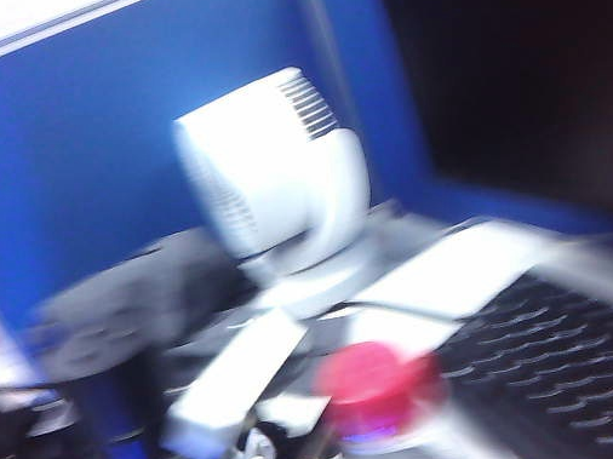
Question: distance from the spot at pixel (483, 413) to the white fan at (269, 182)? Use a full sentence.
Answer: From the spot at pixel (483, 413) to the white fan at (269, 182) it is 317 mm.

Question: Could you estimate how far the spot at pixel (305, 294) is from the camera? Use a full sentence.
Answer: In this image, the depth of the spot at pixel (305, 294) is roughly 642 mm.

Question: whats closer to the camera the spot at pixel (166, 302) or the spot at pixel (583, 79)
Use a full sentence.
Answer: Between the spot at pixel (166, 302) and the spot at pixel (583, 79), the one that comes first in depth is the spot at pixel (583, 79).

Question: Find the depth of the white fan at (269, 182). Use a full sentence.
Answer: Along the camera's viewing axis, the white fan at (269, 182) is 594 mm out.

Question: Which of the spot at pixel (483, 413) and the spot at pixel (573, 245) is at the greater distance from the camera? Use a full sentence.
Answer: Seen from the camera, of the spot at pixel (483, 413) and the spot at pixel (573, 245) the further one is the spot at pixel (573, 245).

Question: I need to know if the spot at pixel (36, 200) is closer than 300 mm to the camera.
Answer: No

